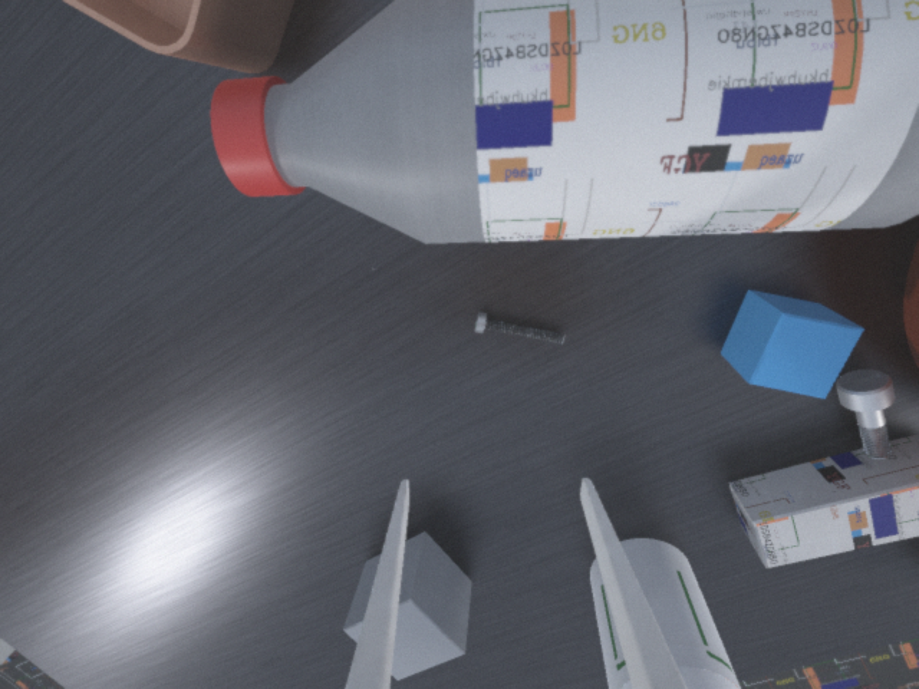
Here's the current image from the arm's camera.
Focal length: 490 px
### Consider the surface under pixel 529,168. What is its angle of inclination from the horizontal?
approx. 18 deg

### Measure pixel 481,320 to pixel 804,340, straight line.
approx. 0.101 m

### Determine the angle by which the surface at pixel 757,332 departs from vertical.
approx. 0 deg

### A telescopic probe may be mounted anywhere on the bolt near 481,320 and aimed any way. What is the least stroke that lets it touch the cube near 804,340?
approx. 0.057 m

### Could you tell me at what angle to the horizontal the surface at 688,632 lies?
approx. 90 deg

